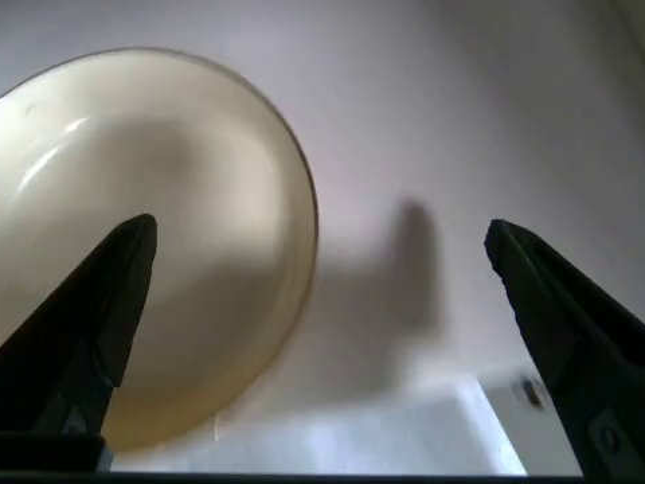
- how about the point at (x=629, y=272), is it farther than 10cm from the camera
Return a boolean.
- True
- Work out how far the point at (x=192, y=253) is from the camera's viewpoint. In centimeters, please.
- 16.5cm
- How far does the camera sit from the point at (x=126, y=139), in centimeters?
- 16.4cm
